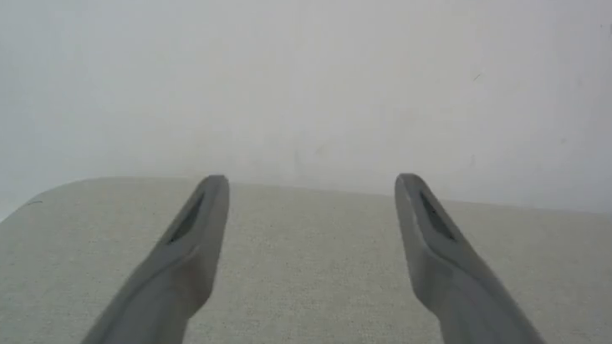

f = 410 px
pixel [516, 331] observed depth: 6.1 cm
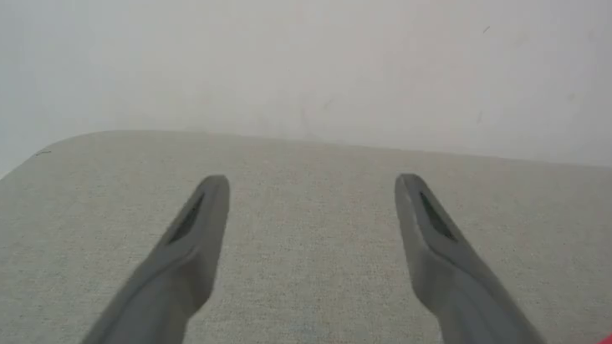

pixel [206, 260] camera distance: 8.8 cm
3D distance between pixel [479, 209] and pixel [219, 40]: 40.2 cm
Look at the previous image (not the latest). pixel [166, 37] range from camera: 53.8 cm
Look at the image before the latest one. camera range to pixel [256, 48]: 53.9 cm
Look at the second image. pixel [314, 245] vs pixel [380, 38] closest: pixel [314, 245]
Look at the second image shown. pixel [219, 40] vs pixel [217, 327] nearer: pixel [217, 327]
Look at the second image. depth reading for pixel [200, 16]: 54.0 cm
